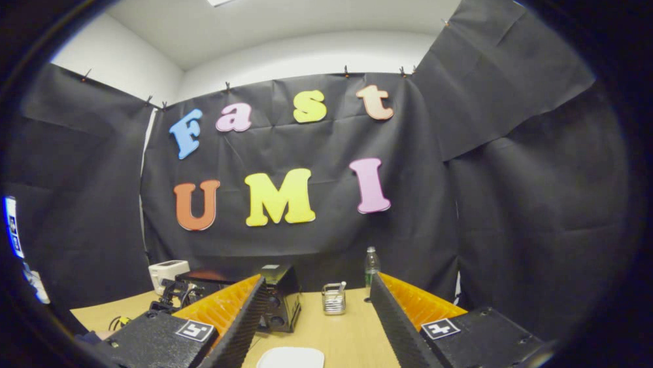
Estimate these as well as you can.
So how far away from us is the spot at pixel (173,230) in this picture? No need to be exact.
Answer: Roughly 96 cm.
Find the real distance, not the image one, between the spot at pixel (450,230) and the spot at pixel (202,114). No need to be exact.
Answer: Estimated: 173 cm.
Which is farther from the spot the photo was taken from, the spot at pixel (200,56) or the spot at pixel (365,245)?
Answer: My answer is the spot at pixel (200,56).
Find the distance between the spot at pixel (173,230) and the spot at pixel (453,258). No need to be exact.
Answer: 156 cm or so.
Need depth of the spot at pixel (202,114) from the camera. No need to be exact.
Answer: Close to 121 cm.
the depth at the spot at pixel (450,230)? No need to be exact.
Answer: 89 cm or so.
Need the farther of the spot at pixel (189,167) and the spot at pixel (453,258) from the camera.
Answer: The spot at pixel (189,167).
